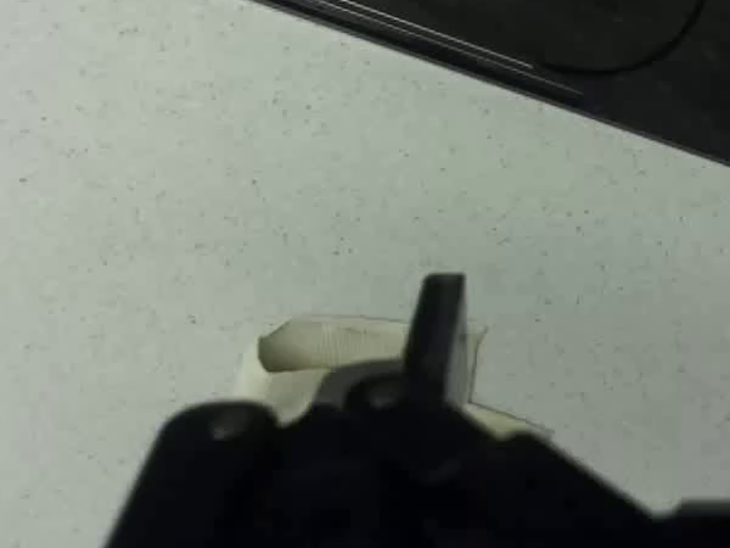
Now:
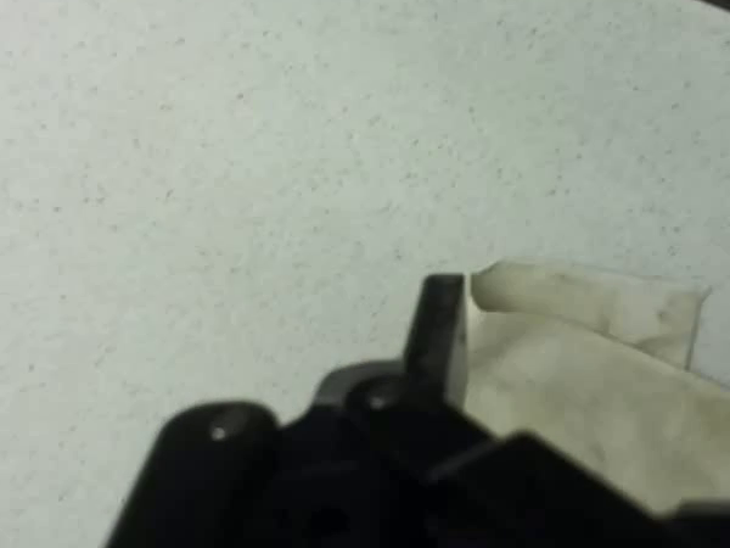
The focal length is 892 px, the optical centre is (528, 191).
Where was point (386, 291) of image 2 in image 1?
[184, 355]
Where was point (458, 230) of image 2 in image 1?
[249, 293]
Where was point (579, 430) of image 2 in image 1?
hidden
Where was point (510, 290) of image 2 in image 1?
[301, 346]
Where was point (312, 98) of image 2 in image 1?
[96, 178]
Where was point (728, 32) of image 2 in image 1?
[486, 101]
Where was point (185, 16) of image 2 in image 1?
out of view
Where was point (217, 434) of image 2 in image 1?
on the gripper
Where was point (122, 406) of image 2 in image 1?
out of view
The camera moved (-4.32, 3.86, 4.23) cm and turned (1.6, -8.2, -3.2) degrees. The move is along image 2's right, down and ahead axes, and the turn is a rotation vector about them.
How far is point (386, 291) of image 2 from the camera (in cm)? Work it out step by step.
Same point in image 1: (184, 355)
Lens distortion: small
With the camera's turn undone = (184, 355) rotated by (-1.6, 8.2, 3.2) degrees = (314, 358)
Parallax in x = 314 - 386 = -72 px
Pixels from centre = 314 - 528 = -214 px
Depth = (focal length * move right - pixels from centre * move ahead) / parallax = (892 * (-4.32) - (-214) * 4.23) / (-72) = (-3853.44 - (-905.22)) / (-72) = -2948.22 / (-72) = 40.9 cm
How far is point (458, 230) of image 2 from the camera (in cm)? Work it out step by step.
Same point in image 1: (249, 293)
Lens distortion: small
With the camera's turn undone = (249, 293) rotated by (-1.6, 8.2, 3.2) degrees = (378, 303)
Parallax in x = 378 - 458 = -80 px
Pixels from centre = 378 - 528 = -150 px
Depth = (focal length * move right - pixels from centre * move ahead) / parallax = (892 * (-4.32) - (-150) * 4.23) / (-80) = (-3853.44 - (-634.5)) / (-80) = -3218.94 / (-80) = 40.2 cm
